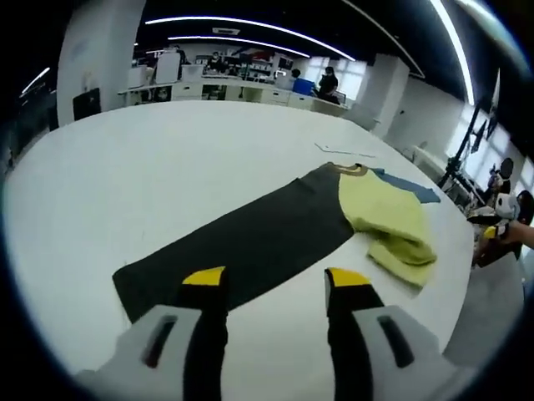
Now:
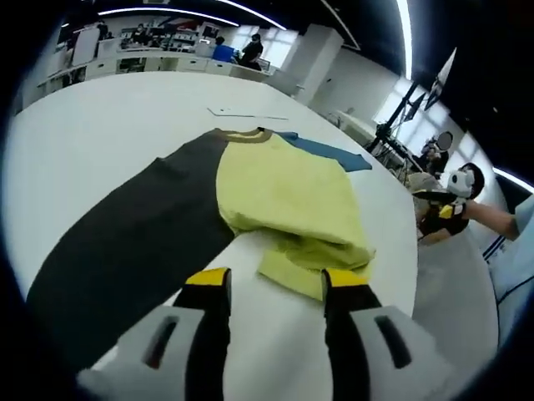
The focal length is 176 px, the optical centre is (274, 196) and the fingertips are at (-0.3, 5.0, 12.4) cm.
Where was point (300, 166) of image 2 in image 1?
[389, 194]
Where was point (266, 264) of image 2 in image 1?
[372, 251]
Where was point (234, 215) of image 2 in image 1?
[355, 219]
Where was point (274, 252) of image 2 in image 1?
[376, 245]
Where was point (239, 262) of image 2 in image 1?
[355, 248]
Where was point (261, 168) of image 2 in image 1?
[365, 194]
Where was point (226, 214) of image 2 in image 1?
[350, 218]
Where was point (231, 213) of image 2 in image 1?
[353, 217]
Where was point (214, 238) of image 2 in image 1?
[342, 233]
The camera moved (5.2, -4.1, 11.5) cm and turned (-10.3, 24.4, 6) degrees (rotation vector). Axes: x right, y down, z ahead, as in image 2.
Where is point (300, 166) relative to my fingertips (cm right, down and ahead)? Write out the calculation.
In image 1: (389, 194)
Lens distortion: too large to triangulate
Depth by eye ≈ 32.6 cm
Right of the camera = (x − centre x) × depth ÷ focal length = (300 − 274) × 32.6 ÷ 176 = 4.8 cm
Down from the camera = (y − centre y) × depth ÷ focal length = (166 − 196) × 32.6 ÷ 176 = -5.6 cm
From the fingertips = (right, down, depth) − fingertips = (4.8, -5.6, 32.6) − (-0.3, 5.0, 12.4) = (5.1, -10.6, 20.2) cm
Between the fingers? no
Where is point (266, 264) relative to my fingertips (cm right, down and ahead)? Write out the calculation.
In image 1: (372, 251)
Lens distortion: significant, but it mostly cancels in the depth
Without the rotation = (372, 251) rotated by (10.3, -24.4, -6) degrees = (290, 208)
Disparity in y = 208 − 264 = -56 px
Pixels from centre = 208 − 196 = 12 px
Depth = (focal length × move down − pixels from centre × move ahead) ÷ disparity = (176 × (-4.1) − 12 × 11.5) ÷ (-56) = (-721.6 − 138) ÷ (-56) = -859.6 ÷ (-56) = 15.3 cm
Right of the camera ≈ -0.8 cm
Down from the camera ≈ 6.3 cm
From the fingertips = (right, down, depth) − fingertips = (-0.8, 6.3, 15.3) − (-0.3, 5.0, 12.4) = (-0.5, 1.3, 2.9) cm
Between the fingers? no
